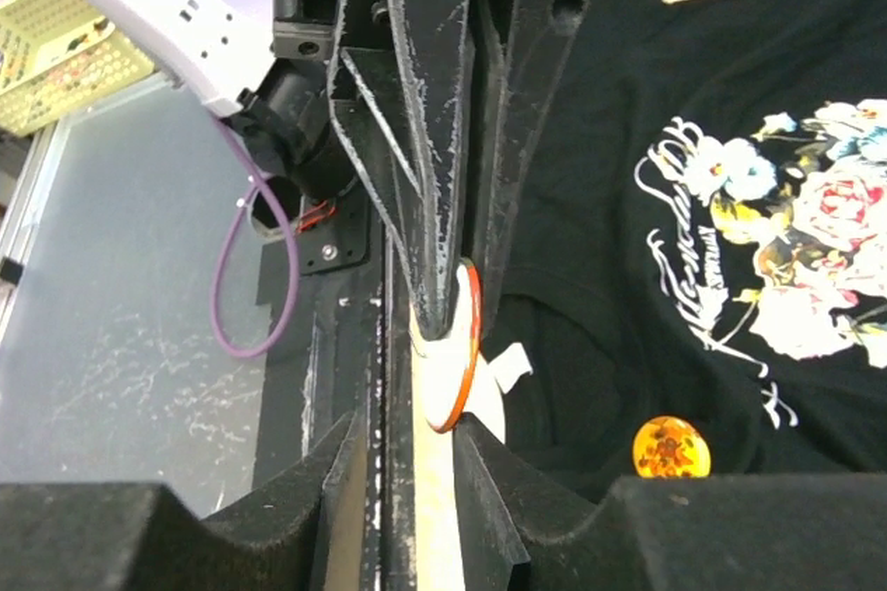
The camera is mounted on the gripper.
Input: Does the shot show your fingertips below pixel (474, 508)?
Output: No.
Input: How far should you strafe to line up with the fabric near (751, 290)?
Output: It's 8.6 inches right.
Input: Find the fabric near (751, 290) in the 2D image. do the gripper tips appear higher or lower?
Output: In the 2D image, the gripper tips appear lower than the fabric near (751, 290).
